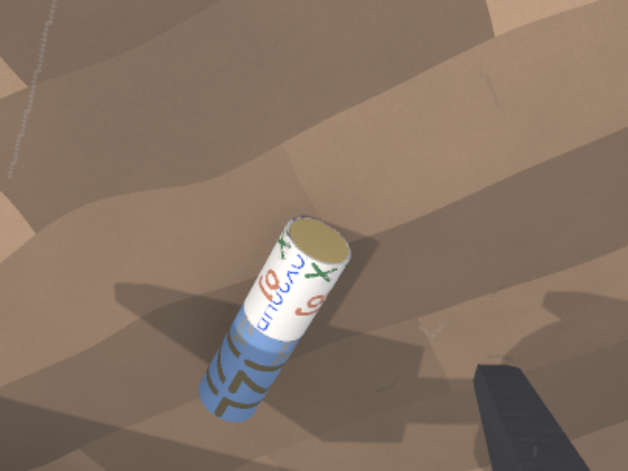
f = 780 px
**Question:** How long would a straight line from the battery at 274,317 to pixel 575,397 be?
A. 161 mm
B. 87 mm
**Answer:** B

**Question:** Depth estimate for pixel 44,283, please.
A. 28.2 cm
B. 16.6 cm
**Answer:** B

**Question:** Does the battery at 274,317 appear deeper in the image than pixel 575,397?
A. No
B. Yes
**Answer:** A

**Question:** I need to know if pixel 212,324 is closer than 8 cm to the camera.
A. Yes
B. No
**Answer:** B

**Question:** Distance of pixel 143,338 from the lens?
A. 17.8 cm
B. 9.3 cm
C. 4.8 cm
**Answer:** A

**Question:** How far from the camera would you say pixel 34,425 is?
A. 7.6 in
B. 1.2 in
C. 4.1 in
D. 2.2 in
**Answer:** A

